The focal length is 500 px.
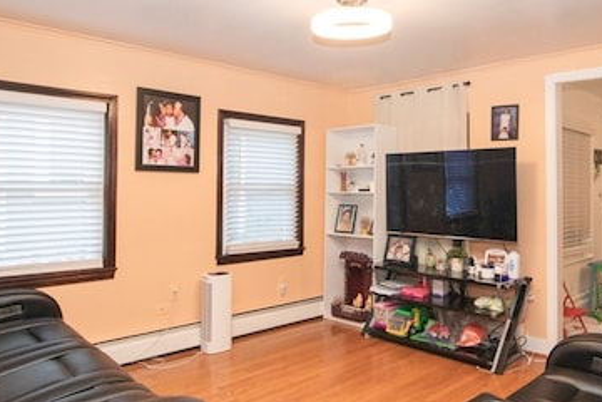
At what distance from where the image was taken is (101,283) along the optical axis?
366 centimetres

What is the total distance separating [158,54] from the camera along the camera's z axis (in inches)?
151

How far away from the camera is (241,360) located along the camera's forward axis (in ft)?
12.4

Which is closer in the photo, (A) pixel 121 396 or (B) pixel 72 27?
(A) pixel 121 396

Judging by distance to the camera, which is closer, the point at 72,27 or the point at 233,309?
the point at 72,27

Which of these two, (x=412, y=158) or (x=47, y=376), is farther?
(x=412, y=158)

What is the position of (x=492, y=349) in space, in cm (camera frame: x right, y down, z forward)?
(140, 108, 352)

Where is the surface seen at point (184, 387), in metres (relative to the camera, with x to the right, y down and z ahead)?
(-0.72, 1.18, 3.31)

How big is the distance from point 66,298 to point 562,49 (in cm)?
385

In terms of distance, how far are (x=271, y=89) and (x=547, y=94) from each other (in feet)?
7.66

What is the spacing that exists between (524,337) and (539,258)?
62cm

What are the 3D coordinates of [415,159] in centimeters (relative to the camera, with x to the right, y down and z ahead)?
(98, -35, 410)

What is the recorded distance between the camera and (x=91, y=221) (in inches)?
143

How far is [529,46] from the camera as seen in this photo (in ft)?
10.9

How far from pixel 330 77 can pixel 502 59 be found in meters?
1.56

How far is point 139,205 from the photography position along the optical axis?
3.81 m

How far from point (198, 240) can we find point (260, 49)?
1572 millimetres

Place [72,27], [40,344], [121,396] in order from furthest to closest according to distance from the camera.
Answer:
[72,27] > [40,344] > [121,396]

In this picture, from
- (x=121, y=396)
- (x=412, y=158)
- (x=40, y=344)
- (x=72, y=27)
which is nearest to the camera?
(x=121, y=396)

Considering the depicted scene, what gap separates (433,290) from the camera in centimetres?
403

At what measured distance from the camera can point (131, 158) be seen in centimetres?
376

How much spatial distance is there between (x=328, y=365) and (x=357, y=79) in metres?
2.55

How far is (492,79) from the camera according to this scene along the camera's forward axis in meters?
3.88
